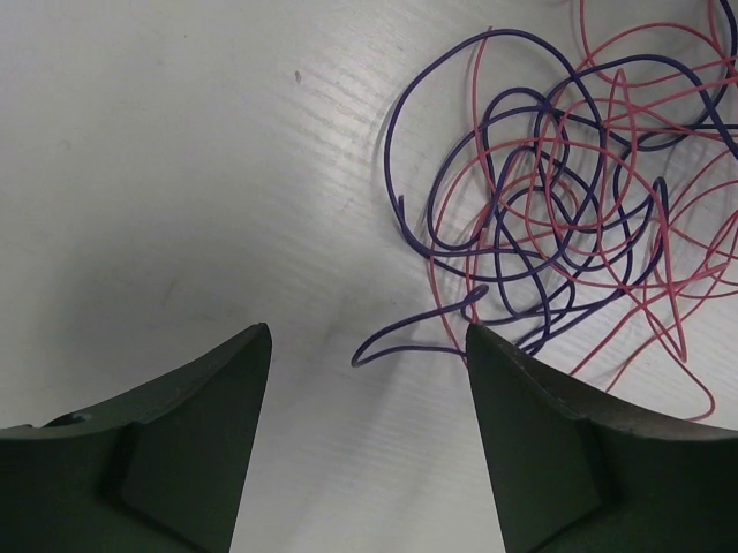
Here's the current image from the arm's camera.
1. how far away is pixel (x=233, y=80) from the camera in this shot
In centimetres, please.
14.0 centimetres.
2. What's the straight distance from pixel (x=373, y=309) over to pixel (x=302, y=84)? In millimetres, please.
79 millimetres.
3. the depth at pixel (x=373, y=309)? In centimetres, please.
16.3 centimetres.
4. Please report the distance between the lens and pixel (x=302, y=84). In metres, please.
0.142 metres.
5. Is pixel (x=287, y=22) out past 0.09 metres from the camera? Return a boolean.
True
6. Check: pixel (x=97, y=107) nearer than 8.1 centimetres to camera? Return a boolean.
False
